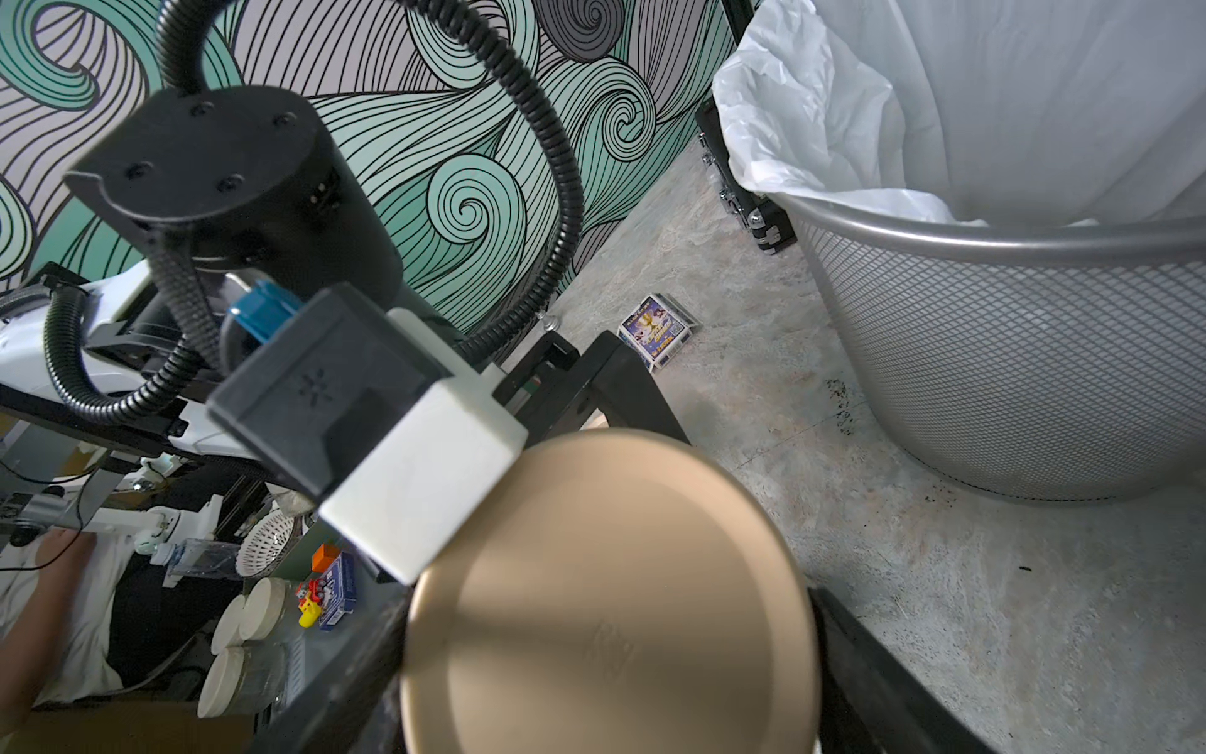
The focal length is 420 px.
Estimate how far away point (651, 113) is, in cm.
74.5
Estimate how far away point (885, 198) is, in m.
0.144
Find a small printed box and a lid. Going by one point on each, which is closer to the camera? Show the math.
Small printed box: pixel (655, 328), depth: about 56.0 cm
Lid: pixel (609, 626), depth: about 7.5 cm
Depths: 7.5 < 56.0
Answer: lid
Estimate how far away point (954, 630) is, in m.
0.289
